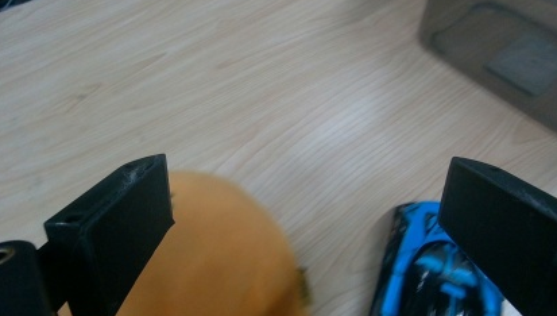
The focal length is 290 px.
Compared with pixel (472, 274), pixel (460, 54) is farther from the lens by 12.2 cm.
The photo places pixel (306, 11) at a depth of 33.4 cm.
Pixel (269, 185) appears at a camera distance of 23.5 cm.
